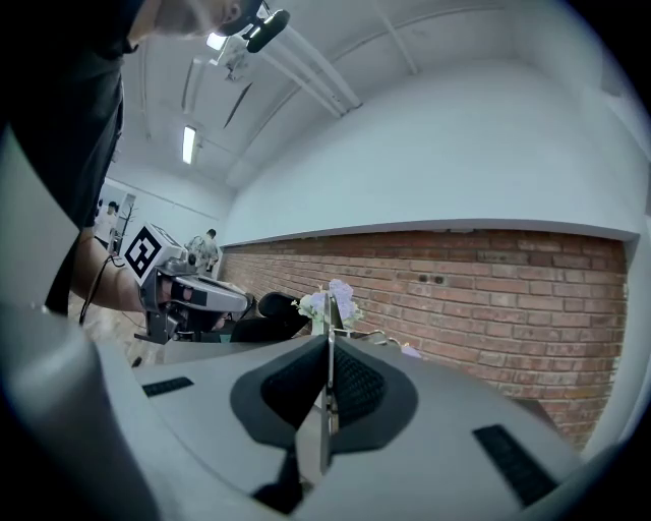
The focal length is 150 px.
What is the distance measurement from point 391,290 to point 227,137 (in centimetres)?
335.9

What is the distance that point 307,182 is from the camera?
125.3 centimetres

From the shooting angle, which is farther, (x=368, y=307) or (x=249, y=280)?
(x=249, y=280)

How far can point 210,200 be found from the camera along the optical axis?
336.3cm

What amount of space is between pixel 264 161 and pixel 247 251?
1.825 meters

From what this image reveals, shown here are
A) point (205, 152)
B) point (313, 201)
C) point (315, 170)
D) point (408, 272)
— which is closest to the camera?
point (408, 272)

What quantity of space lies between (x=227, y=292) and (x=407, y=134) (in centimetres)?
113.1

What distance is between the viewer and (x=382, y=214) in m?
0.707

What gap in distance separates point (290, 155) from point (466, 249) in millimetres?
2125

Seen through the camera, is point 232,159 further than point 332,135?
Yes

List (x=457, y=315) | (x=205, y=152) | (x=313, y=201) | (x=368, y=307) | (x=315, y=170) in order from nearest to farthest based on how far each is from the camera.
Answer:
(x=457, y=315)
(x=368, y=307)
(x=313, y=201)
(x=315, y=170)
(x=205, y=152)

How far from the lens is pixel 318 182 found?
114.0 centimetres

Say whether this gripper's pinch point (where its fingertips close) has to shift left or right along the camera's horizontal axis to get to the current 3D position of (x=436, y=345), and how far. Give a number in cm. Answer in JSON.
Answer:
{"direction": "right", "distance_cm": 46.2}

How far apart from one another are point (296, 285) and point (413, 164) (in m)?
1.119

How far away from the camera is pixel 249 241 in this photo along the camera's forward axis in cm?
191.9

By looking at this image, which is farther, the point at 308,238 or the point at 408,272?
the point at 308,238

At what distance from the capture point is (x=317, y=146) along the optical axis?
1342mm

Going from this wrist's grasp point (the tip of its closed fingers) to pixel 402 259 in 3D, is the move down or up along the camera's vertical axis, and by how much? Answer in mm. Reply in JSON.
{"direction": "up", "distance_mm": 60}

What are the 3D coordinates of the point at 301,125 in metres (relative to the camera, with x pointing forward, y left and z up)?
(1.701, 0.361, 1.871)

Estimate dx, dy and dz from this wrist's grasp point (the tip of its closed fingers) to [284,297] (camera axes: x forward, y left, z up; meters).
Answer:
(0.571, 0.191, -0.113)

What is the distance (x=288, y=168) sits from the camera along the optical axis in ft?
5.443

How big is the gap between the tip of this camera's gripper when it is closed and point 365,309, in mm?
733

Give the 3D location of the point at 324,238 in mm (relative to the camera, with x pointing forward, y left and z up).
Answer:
(1125, 21, 168)

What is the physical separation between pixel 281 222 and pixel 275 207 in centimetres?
33.8

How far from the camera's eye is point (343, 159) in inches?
40.27

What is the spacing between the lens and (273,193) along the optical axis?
1.734m

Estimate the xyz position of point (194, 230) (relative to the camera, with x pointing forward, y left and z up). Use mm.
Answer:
(3173, 3393, 790)
